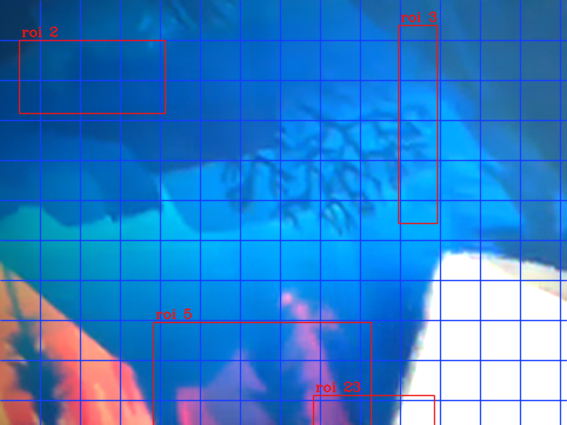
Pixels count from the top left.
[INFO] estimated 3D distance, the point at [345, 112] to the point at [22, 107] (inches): 5
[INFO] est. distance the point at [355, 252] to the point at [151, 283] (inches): 3
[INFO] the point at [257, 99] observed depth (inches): 17
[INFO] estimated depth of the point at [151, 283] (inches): 17
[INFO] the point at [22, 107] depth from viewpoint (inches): 16
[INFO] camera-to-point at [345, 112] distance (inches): 17
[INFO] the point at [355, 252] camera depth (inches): 17
